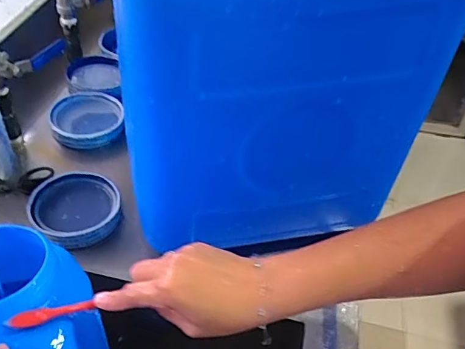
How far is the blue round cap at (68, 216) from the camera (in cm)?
63.5
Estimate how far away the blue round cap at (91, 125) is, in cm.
76.9
